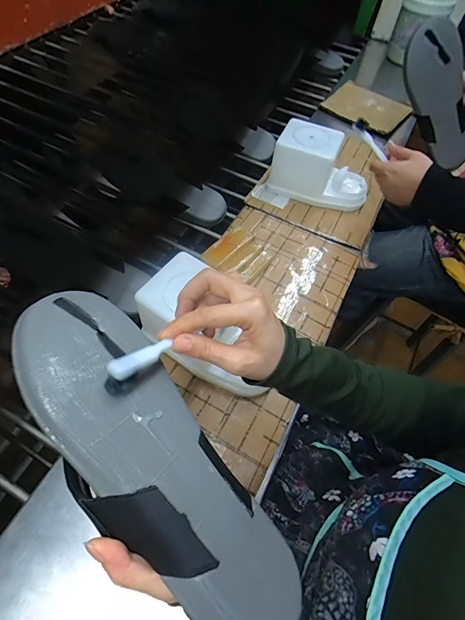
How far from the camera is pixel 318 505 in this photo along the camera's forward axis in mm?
414

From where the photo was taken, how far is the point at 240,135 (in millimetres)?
835

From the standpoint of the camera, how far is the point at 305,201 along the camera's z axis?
27.01 inches

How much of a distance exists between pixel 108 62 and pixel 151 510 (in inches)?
56.10

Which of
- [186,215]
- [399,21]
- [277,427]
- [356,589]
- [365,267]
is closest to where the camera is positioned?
[356,589]

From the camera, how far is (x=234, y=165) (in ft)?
2.953

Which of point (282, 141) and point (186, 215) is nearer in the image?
point (282, 141)

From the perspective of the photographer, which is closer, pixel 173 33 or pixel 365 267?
pixel 365 267

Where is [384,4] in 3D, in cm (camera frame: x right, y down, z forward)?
(50.9, -102.6, 112.9)

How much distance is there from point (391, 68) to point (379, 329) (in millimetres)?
941

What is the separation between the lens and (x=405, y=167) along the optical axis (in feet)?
1.705

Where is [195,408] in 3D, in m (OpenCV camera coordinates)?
(-0.049, 0.127, 0.444)

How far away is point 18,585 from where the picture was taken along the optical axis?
346mm

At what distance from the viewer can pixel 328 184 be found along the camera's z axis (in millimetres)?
656

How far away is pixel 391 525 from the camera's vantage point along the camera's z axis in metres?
0.230

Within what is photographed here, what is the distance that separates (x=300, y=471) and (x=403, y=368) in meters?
1.177

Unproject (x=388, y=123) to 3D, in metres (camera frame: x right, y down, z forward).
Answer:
(0.436, -0.522, 0.949)

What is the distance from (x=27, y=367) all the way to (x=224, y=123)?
0.792 metres

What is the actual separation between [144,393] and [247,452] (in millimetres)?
223

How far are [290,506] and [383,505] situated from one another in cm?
23.9

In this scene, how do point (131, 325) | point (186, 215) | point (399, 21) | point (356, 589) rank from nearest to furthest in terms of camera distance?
point (356, 589) < point (131, 325) < point (186, 215) < point (399, 21)

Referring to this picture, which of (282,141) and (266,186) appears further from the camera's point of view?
(266,186)

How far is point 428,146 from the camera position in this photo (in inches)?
30.72
